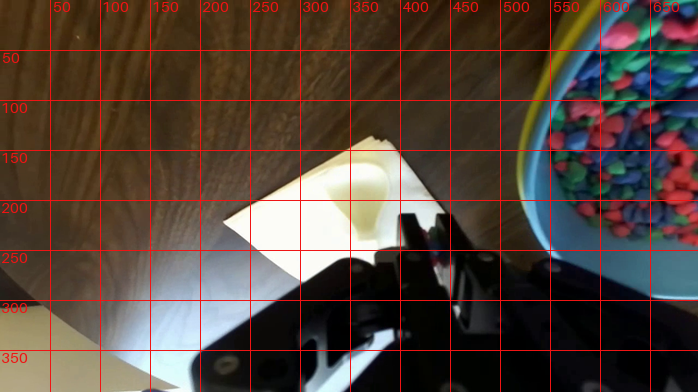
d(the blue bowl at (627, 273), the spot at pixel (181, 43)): 223 millimetres.
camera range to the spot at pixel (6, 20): 176 millimetres.
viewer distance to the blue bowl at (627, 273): 175 millimetres.
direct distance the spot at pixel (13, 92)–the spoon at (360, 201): 187 millimetres.
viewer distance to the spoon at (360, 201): 234 millimetres.
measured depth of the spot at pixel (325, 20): 171 millimetres.
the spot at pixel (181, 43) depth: 180 millimetres.
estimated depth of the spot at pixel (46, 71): 193 millimetres.
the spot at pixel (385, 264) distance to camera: 133 millimetres.
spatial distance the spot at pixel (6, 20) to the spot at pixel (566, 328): 242 millimetres.
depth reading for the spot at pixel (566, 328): 89 millimetres.
